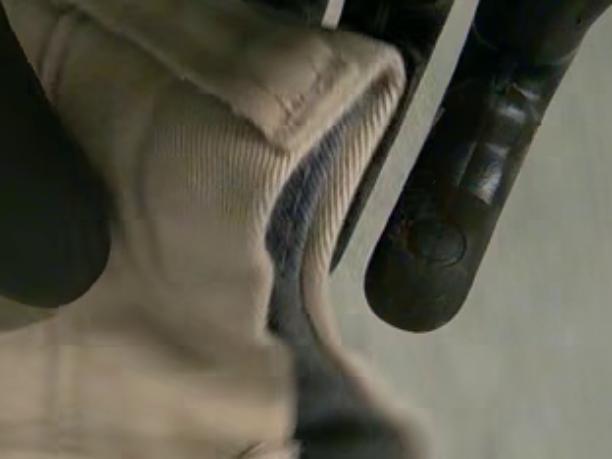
The depth at pixel column 463, row 320 is 640 millimeters.
The photo places pixel column 560, row 436 at a depth of 614 millimeters.
The z-distance from the camera to pixel column 609, row 208 is 609 millimeters.
The Euclidean distance from pixel column 601, row 69 to pixel column 560, row 436 measures 274 millimeters.
The camera sees pixel column 601, row 69 at a depth of 615 millimeters.
The Euclidean distance from pixel column 463, row 320 to pixel column 609, row 208 measures 132 millimeters.
